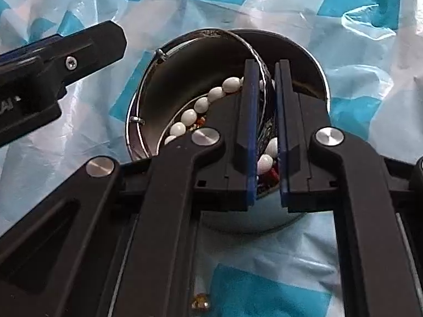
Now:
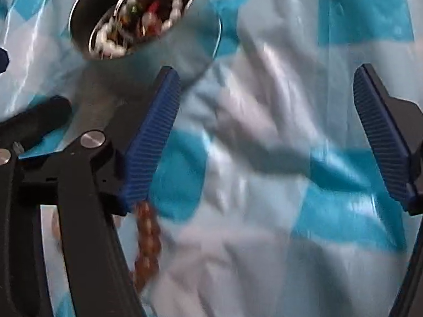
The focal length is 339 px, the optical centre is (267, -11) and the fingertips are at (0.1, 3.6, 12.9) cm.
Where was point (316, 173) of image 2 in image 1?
out of view
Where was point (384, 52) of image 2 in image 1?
out of view
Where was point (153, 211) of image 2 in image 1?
out of view
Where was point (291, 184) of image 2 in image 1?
out of view
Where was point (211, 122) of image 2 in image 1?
[330, 277]
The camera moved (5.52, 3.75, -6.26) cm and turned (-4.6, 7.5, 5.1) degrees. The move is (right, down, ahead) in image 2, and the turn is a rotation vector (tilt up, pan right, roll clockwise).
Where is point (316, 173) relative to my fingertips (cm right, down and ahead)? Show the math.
Same point in image 1: out of view, so can't triangulate
Estimated depth ~ 14.4 cm
Right of the camera ~ 2.3 cm
Down from the camera ~ 8.8 cm
From the fingertips = (right, down, depth) - fingertips = (2.3, 8.8, 14.4) - (0.1, 3.6, 12.9) = (2.2, 5.2, 1.5) cm
Between the fingers? no
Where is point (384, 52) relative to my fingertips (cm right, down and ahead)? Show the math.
Same point in image 1: out of view, so can't triangulate
Estimated depth ~ 16.9 cm
Right of the camera ~ 6.2 cm
Down from the camera ~ 3.3 cm
From the fingertips = (right, down, depth) - fingertips = (6.2, 3.3, 16.9) - (0.1, 3.6, 12.9) = (6.1, -0.3, 4.0) cm
Between the fingers? no
